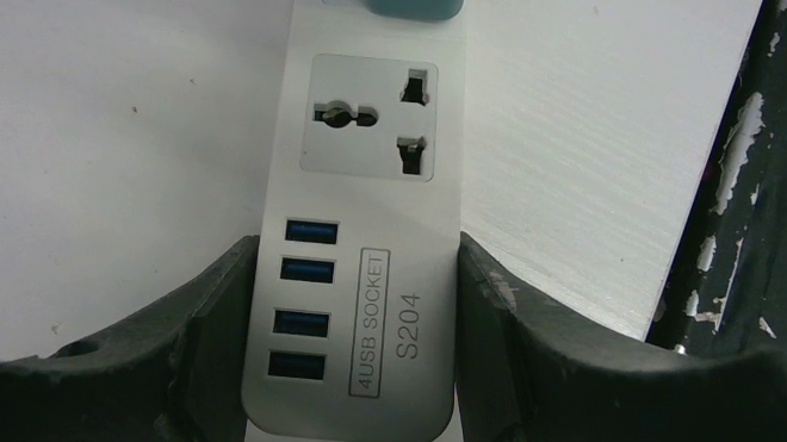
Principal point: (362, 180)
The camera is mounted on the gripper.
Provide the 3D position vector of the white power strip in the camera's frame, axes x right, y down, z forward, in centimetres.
(-0.2, 3.2, 11.8)
